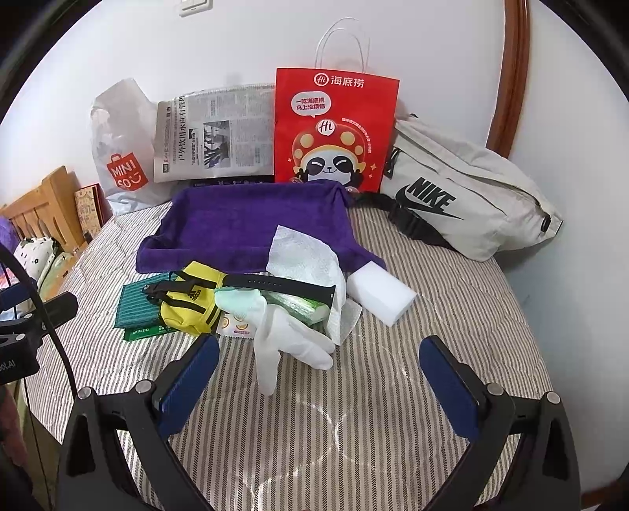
### Please tell me the depth of the surface at column 132, row 200 as seen from the camera. Answer in centimetres.
43.1 cm

### Which sits closer to the camera, the surface at column 456, row 313 or the surface at column 226, row 376, in this frame?
The surface at column 226, row 376

### distance camera the surface at column 129, row 221
Answer in centimetres.
42.4 cm

### Let me know the depth of the surface at column 328, row 180. Answer in centimetres.
46.9 cm

### What's the distance to the surface at column 167, row 352 from the camera position, in centimetres?
23.6 cm

### Tell me the distance from the viewpoint to the surface at column 276, row 299. Answer in centimetres.
25.8 cm

### How far off is the surface at column 456, row 313 from the surface at column 132, row 200, in centimetres?
69.6 cm

